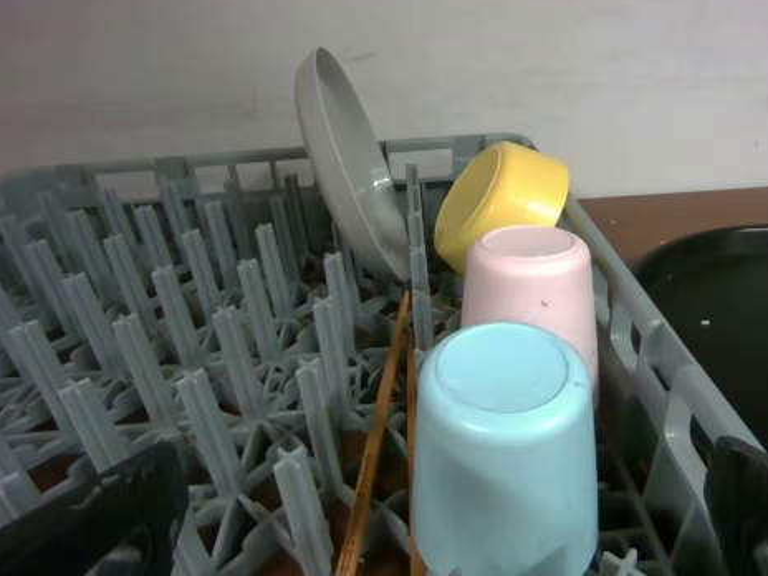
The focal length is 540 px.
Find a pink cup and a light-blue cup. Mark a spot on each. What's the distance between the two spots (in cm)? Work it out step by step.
Pink cup: pixel (527, 280), depth ≈ 23.1 cm
Light-blue cup: pixel (505, 518), depth ≈ 16.5 cm
Gap in the image plane ≈ 7.5 cm
Depth gap = 23.1 - 16.5 = 6.6 cm
Distance = sqrt(gap in the image plane^2 + depth gap^2) = sqrt(7.5^2 + 6.6^2) = 10.0 cm
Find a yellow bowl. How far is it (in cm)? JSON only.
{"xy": [508, 189], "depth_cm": 36.1}
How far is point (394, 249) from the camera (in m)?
0.476
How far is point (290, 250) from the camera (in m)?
0.473
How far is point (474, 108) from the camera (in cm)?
57.7
